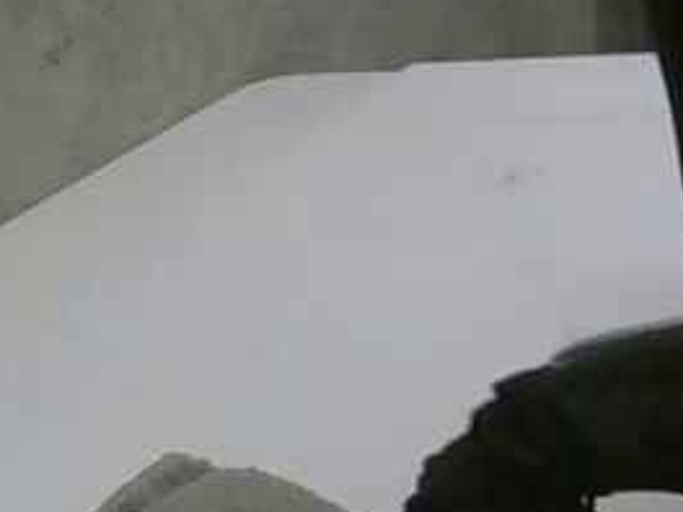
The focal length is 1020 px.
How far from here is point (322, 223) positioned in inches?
25.13

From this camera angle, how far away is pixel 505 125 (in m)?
0.723

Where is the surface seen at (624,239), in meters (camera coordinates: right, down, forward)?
(0.143, -0.009, 0.537)

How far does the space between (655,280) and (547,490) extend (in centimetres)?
26.4

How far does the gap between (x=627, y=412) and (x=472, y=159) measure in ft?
1.497

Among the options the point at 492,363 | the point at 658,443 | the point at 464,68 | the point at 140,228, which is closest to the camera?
the point at 658,443

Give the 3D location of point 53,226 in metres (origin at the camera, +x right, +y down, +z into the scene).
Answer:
(-0.218, -0.022, 0.749)

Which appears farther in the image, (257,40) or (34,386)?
(257,40)

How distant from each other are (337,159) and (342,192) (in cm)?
6.9

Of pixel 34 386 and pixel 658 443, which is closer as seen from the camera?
pixel 658 443

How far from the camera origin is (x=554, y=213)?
583 mm

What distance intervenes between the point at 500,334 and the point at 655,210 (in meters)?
0.139

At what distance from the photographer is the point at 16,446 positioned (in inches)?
18.55

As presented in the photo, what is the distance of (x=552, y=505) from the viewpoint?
25.6cm

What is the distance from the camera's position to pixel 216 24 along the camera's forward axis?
97.5cm

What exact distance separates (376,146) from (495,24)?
2.482 feet

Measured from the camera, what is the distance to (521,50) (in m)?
1.513

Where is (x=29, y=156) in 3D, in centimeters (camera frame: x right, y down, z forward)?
(-25.4, -8.1, 80.5)

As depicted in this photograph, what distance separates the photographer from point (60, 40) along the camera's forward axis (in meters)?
0.821

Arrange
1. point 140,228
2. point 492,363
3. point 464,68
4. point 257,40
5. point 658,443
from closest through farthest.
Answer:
point 658,443
point 492,363
point 140,228
point 464,68
point 257,40

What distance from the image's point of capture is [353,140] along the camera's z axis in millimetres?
773

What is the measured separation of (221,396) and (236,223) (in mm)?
213
